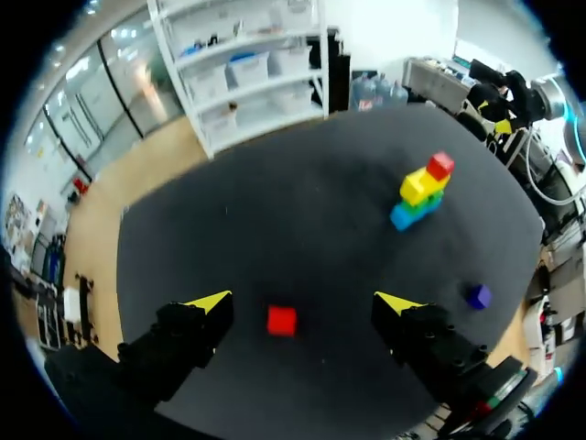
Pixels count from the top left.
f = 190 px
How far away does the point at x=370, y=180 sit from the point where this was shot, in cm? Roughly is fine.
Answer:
35cm
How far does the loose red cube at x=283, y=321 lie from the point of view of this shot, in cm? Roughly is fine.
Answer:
20cm
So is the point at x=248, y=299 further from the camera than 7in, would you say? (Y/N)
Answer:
Y
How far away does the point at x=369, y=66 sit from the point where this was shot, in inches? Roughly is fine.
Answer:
63in
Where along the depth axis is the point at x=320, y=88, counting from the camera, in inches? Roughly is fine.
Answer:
56in
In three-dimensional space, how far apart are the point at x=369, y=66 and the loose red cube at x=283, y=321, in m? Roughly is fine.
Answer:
2.53m
